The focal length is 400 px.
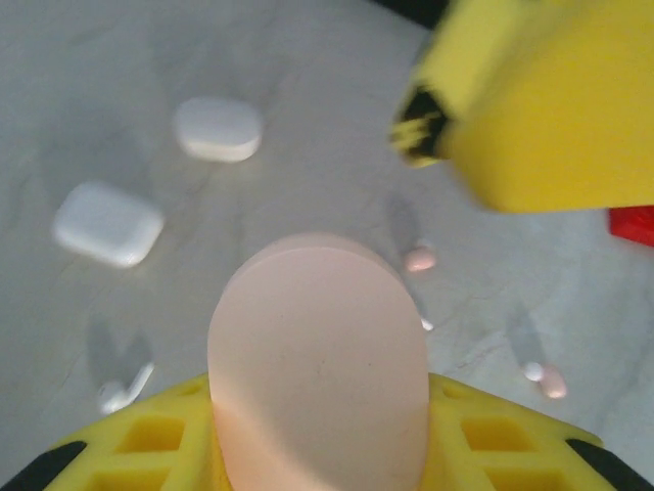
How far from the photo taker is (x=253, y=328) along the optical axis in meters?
0.068

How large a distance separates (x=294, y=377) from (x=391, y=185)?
258 millimetres

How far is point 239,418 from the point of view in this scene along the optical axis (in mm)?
68

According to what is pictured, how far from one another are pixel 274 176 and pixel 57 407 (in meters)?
0.194

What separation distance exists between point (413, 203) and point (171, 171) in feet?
0.588

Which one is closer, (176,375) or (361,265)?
(361,265)

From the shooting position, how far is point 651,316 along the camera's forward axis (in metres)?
0.304

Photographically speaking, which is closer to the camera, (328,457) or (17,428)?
(328,457)

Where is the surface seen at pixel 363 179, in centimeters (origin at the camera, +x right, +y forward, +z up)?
(3.2, 30.7, 5.1)

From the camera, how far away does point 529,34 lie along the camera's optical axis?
5.3 centimetres

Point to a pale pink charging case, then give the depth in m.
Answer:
(317, 359), 0.068 m

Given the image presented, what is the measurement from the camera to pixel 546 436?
0.061 m

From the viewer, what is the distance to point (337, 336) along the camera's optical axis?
68 mm

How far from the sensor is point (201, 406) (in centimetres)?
6.9

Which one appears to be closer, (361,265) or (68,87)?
(361,265)

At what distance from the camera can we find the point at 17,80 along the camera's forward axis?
11.46 inches

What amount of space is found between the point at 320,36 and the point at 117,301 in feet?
0.920

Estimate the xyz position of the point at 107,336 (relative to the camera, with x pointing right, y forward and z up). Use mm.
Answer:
(-126, 235, -53)
